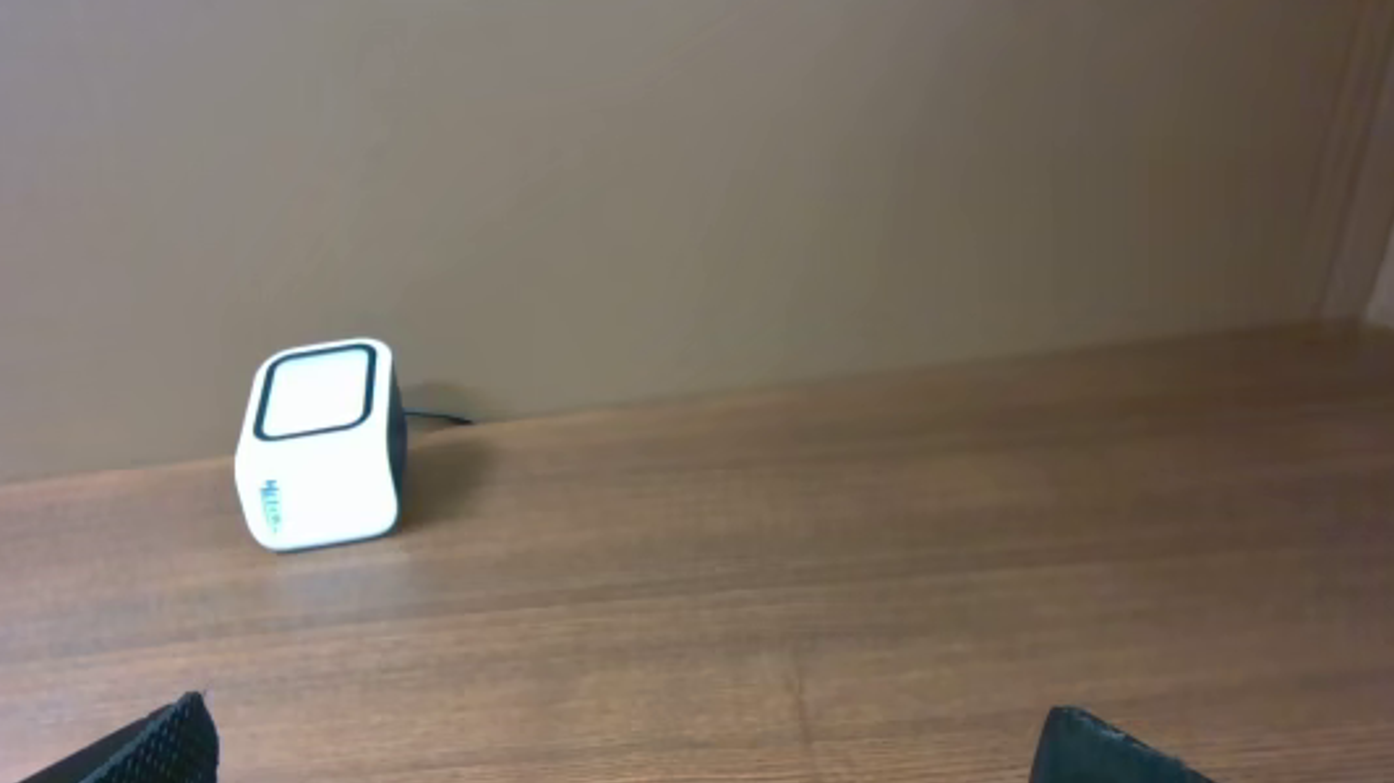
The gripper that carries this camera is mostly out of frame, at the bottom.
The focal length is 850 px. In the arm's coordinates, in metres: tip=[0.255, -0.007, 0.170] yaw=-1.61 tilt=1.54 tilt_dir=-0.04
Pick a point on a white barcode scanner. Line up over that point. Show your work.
White barcode scanner: pixel (322, 442)
Going straight down, the gripper lands: below the image
Offset right in the image ≈ -0.189 m
Offset up in the image ≈ 0.365 m
Image right, in the arm's axes = (cos(yaw), sin(yaw)) = (cos(-1.61), sin(-1.61)) = (-0.039, -0.999)
Image up, in the arm's axes = (-sin(yaw), cos(yaw)) = (0.999, -0.039)
Move = offset right × image right + offset up × image up = -0.189 × (-0.039, -0.999) + 0.365 × (0.999, -0.039) = (0.372, 0.175) m
Goal = tip + move = (0.255, -0.007) + (0.372, 0.175) = (0.627, 0.168) m
Distance to move = √(0.372² + 0.175²) = 0.411 m
Already lined up (within 0.02 m)? 0.411 ≥ 0.02, so no
